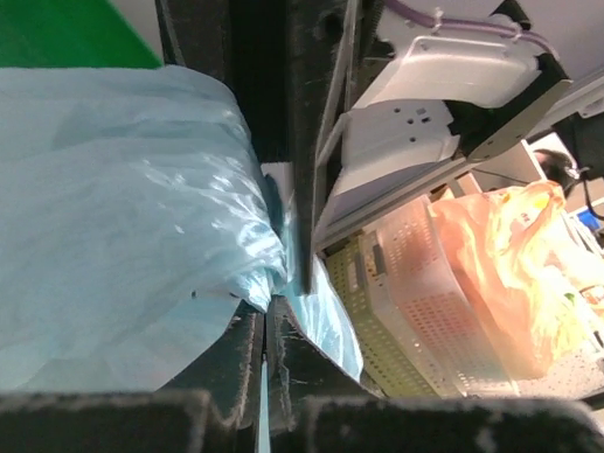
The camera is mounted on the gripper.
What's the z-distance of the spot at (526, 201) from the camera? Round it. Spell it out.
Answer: eighty-one centimetres
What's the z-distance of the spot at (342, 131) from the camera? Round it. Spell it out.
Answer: twenty centimetres
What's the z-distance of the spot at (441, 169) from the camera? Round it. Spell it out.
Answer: eighty-three centimetres
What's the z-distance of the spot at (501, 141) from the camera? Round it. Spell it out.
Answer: forty-nine centimetres
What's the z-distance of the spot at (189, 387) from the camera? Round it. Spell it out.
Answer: eight centimetres
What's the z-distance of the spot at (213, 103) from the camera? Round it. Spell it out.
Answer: sixteen centimetres
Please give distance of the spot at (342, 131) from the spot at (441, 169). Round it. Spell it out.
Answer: sixty-seven centimetres
